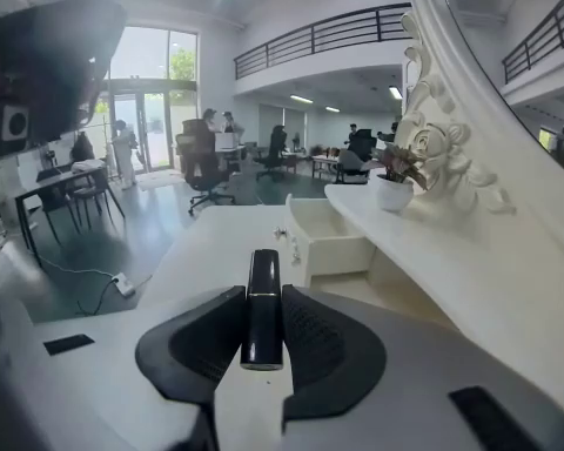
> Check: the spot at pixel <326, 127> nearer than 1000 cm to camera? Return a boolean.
True
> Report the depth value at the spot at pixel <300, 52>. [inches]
Maybe 115.2 in.
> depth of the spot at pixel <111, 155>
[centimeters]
Its depth is about 281.0 cm.
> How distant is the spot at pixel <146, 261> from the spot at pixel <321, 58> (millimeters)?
It comes to 4564 mm.
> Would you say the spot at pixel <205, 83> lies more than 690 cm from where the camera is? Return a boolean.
False
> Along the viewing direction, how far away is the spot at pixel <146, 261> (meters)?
Approximately 1.337 m.
